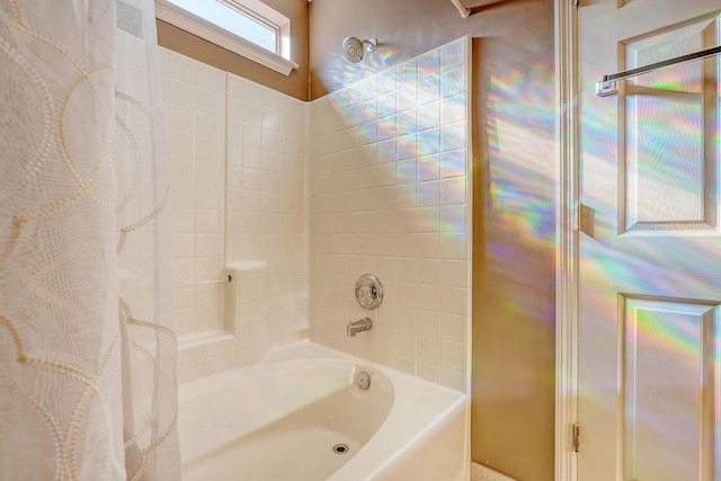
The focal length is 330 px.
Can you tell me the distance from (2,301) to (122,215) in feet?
0.60

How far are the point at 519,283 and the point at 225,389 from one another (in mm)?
1313

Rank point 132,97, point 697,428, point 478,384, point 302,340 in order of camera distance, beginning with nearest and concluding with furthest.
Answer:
point 132,97 → point 697,428 → point 478,384 → point 302,340

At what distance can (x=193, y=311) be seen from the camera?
4.99 ft

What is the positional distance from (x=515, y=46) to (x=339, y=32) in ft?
3.37

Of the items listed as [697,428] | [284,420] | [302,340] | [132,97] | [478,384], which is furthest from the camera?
[302,340]

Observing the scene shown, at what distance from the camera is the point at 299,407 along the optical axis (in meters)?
1.58

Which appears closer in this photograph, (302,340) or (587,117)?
(587,117)

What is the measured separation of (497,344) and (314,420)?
96 centimetres

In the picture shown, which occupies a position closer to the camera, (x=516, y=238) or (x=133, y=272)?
(x=133, y=272)

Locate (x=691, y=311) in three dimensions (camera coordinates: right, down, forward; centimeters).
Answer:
(93, 20, 91)

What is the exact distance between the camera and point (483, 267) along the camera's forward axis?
4.25 feet

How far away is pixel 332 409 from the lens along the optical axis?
1611 millimetres

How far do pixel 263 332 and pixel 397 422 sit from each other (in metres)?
0.90

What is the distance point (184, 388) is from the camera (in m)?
1.40

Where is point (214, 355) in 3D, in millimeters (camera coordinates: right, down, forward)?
(-688, 542, 1537)

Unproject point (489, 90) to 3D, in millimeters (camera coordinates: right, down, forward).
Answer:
(505, -587, 1277)

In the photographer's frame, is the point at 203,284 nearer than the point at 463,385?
No

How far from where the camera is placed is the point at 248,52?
1704 millimetres

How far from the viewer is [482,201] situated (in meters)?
1.30

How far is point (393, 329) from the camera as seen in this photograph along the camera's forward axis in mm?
1531

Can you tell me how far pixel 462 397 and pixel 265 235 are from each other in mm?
1233

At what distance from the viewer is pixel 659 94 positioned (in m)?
0.95
